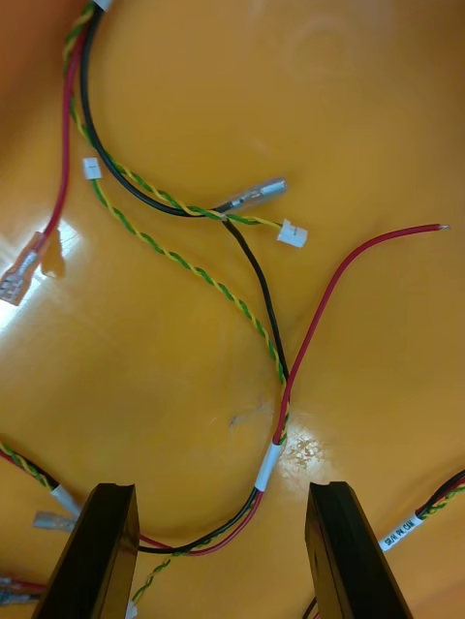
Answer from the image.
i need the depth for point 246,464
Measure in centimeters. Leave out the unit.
15.4
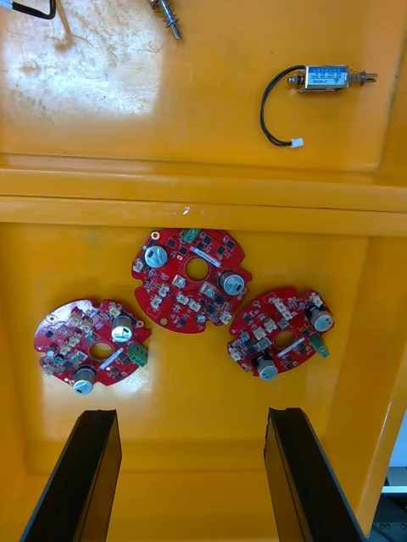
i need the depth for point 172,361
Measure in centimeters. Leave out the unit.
29.8
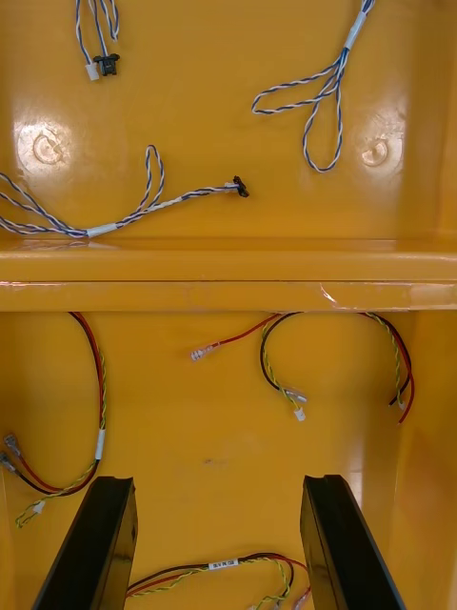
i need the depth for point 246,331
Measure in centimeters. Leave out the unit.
26.2
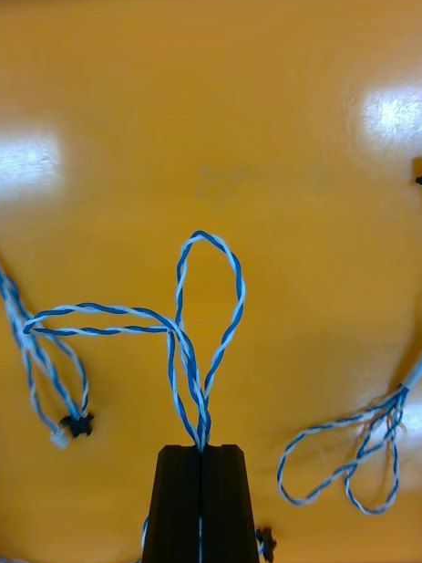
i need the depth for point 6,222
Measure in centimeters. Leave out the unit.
13.6
